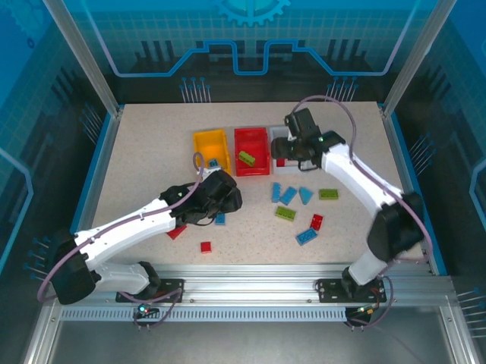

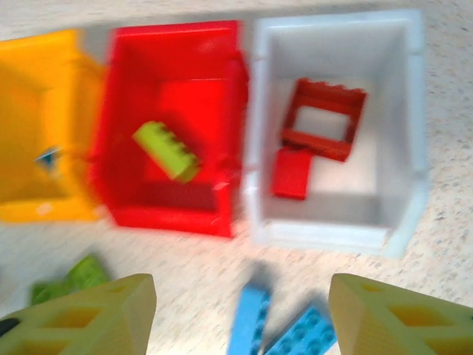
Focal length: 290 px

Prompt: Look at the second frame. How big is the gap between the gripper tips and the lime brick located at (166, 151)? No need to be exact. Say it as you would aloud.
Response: twenty-one centimetres

